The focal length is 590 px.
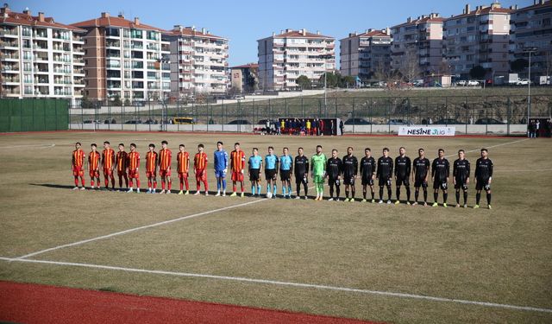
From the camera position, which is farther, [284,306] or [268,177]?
[268,177]

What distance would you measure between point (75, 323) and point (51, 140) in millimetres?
50728

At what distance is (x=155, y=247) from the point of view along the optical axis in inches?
564

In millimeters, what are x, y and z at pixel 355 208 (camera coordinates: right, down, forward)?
(2660, 1553, 19688)

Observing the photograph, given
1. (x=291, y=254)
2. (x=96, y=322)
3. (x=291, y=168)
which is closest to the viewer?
(x=96, y=322)

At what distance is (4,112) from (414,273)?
6814 cm

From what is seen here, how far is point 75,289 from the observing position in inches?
438

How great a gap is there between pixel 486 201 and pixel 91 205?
45.5 feet

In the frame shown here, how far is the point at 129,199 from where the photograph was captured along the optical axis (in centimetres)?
2202

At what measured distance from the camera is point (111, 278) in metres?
11.8

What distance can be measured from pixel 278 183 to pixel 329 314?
1696 cm

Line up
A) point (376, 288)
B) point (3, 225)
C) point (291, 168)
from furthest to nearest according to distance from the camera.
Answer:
point (291, 168), point (3, 225), point (376, 288)

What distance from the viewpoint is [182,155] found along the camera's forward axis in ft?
74.5

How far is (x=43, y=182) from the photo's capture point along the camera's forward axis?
26.8 meters

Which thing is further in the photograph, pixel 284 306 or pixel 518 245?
pixel 518 245

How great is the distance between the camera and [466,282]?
1137cm

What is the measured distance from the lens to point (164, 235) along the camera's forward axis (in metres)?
15.7

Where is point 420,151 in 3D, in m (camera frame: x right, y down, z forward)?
(4.85, -0.35, 19.81)

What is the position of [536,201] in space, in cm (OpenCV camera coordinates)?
(909, 139, 2064)

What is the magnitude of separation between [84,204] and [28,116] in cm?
5723

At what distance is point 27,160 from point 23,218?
819 inches

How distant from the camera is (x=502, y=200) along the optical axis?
69.1ft

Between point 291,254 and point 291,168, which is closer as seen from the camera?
point 291,254
